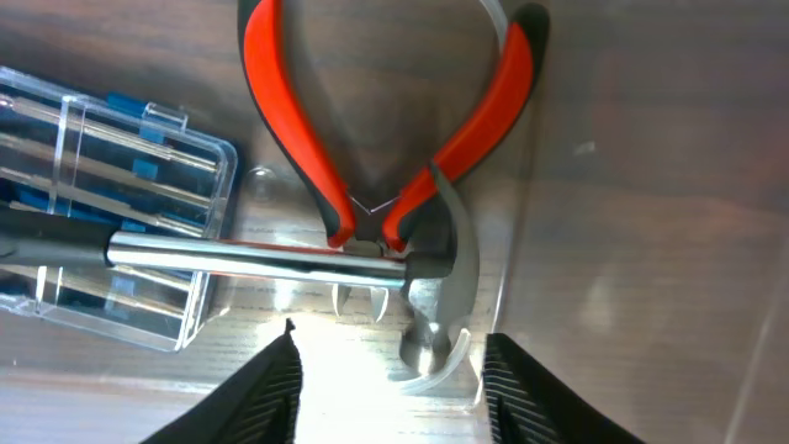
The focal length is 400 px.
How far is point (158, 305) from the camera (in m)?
0.133
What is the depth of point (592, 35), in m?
0.128
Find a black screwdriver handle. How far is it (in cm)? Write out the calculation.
Position in the image: (44, 239)
Endpoints: (56, 265), (59, 216)
Span in pixels = √((59 − 56)² + (265 − 216)²) = 49 px
Real span ≈ 1.4 cm
Depth = focal length × real span / span in pixels = 400 × 1.4 / 49 = 11.4 cm
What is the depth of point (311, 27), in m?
0.127
